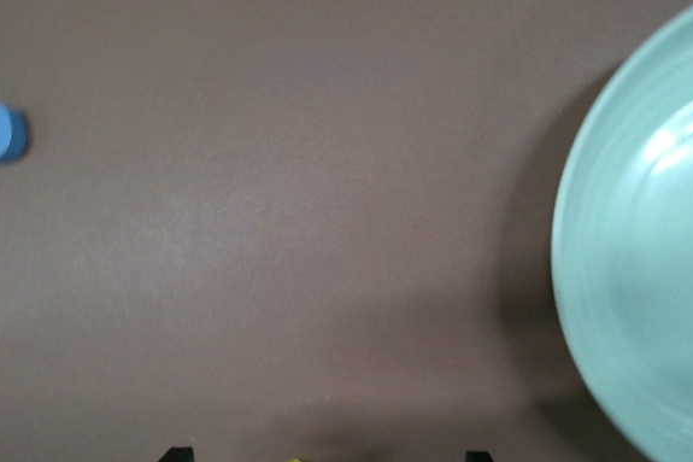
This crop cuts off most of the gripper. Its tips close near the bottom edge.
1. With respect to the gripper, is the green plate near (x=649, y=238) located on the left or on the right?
right
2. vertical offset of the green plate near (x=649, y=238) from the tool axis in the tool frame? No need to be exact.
up by 8 centimeters
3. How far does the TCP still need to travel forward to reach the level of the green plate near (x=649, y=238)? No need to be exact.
3 centimeters
